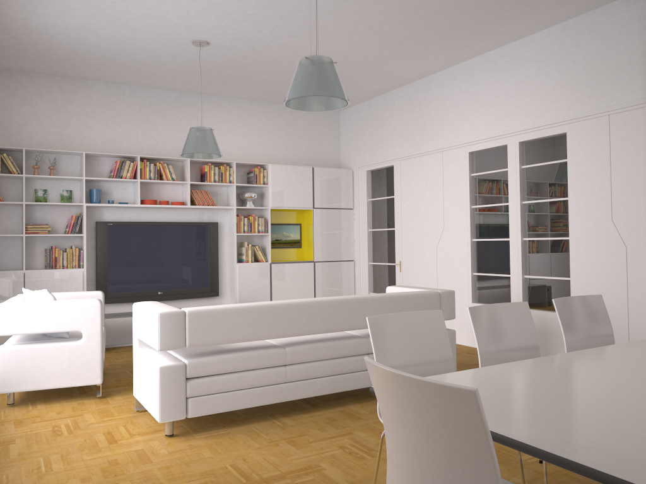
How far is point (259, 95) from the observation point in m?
8.31

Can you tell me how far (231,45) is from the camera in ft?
20.4

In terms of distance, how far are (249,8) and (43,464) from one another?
4092 millimetres

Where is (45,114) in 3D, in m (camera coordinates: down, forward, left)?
(-1.48, 7.15, 3.55)

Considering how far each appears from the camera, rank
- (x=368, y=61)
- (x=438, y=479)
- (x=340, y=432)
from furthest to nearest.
(x=368, y=61) → (x=340, y=432) → (x=438, y=479)

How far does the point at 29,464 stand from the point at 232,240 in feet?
16.2

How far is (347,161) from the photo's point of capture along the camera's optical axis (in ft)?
30.1

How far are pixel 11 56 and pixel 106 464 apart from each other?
17.0ft

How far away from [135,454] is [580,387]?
262 cm

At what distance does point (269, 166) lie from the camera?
27.3 ft

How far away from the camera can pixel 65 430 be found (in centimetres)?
391

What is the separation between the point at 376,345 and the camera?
8.73 feet

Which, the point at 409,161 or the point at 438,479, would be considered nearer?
the point at 438,479

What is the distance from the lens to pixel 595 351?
2.78m

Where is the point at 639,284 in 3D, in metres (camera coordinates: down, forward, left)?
(0.49, 5.02, -2.84)

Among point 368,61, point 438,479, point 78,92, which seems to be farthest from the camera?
point 78,92

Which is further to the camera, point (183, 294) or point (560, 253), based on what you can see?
point (183, 294)

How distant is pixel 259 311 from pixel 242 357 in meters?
0.35

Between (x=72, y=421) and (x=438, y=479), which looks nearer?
(x=438, y=479)

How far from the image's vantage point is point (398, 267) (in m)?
8.01

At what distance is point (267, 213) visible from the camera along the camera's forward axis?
27.3 ft

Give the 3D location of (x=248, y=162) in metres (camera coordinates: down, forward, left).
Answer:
(-0.98, 8.14, 1.09)

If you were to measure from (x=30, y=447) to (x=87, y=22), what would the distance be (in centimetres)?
397
